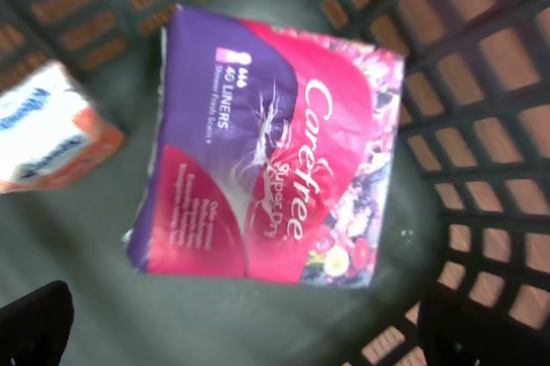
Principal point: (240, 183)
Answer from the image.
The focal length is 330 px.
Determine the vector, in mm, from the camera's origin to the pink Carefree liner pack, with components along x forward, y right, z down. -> (158, 14, -10)
